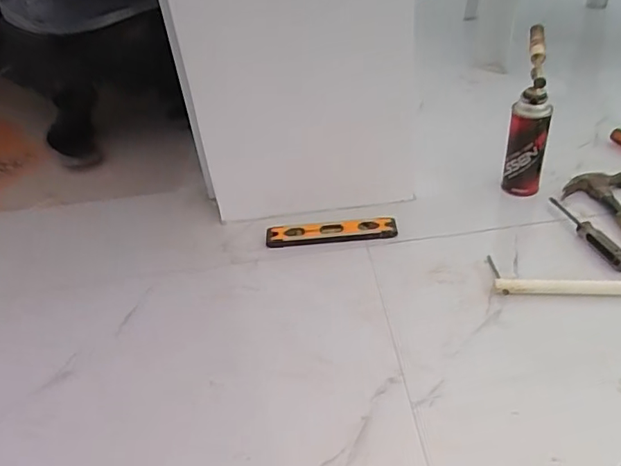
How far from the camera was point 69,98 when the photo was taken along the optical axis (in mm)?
1159

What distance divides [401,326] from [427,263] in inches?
4.71

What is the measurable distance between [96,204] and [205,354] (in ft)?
1.402

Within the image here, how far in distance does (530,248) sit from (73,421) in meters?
0.663

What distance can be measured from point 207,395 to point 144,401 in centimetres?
7.7

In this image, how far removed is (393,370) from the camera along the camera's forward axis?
66.7 centimetres

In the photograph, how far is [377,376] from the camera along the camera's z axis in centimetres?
65.9

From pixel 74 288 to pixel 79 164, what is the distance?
377 mm

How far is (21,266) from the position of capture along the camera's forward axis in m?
0.915

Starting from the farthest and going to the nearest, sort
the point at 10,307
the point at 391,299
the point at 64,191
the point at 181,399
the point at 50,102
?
1. the point at 50,102
2. the point at 64,191
3. the point at 10,307
4. the point at 391,299
5. the point at 181,399

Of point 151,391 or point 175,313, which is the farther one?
point 175,313

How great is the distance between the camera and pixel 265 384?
67.7 cm

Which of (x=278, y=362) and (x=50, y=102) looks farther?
(x=50, y=102)

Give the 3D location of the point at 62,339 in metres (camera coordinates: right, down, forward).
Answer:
(-0.348, 0.150, 0.778)

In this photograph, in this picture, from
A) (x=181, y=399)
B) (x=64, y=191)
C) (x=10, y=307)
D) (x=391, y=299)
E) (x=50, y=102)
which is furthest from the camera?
(x=50, y=102)

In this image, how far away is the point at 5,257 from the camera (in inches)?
36.74

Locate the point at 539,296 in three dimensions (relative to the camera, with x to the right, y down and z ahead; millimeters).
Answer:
(307, 85, 715)

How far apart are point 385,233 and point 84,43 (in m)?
0.600

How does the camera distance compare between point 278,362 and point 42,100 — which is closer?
point 278,362

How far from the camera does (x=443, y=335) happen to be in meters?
0.700

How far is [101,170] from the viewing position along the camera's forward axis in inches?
44.18

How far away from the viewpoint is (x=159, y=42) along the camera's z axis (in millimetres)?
906

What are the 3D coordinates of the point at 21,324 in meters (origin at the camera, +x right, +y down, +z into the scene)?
(-0.423, 0.134, 0.813)
